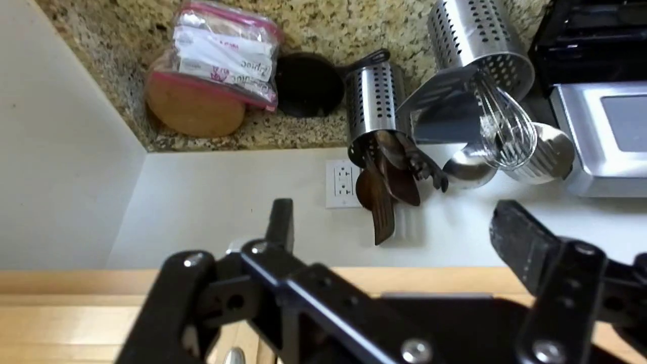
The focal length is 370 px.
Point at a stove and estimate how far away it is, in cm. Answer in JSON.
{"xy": [607, 121], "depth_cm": 55.5}
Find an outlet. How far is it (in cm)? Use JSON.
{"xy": [342, 184], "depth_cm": 70.4}
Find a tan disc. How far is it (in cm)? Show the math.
Position in the image: (195, 118)
Edge pixels: (147, 78), (235, 131)
Span in pixels = sqrt((235 - 147)**2 + (131 - 78)**2) = 103 px
True span ~ 18.3 cm
Distance = focal length * true span / span in pixels = 370 * 18.3 / 103 = 65.7 cm
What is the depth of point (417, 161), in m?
0.527
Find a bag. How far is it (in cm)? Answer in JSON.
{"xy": [222, 58], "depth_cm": 60.6}
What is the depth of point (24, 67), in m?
0.497
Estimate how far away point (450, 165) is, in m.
0.570
